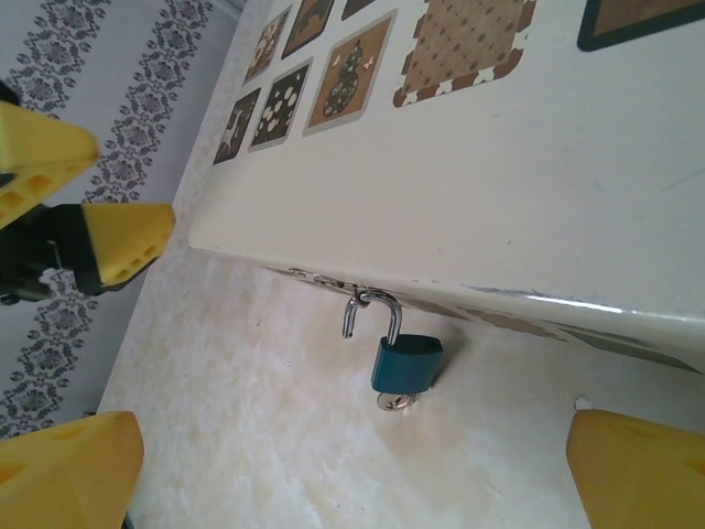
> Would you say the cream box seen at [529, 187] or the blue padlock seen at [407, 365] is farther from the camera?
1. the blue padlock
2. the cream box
1
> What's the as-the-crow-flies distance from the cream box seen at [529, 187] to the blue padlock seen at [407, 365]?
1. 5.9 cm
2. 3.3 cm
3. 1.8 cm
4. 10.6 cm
4
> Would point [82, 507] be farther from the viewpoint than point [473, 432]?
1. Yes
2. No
2
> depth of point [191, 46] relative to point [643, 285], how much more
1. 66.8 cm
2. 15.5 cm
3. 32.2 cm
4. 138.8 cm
1
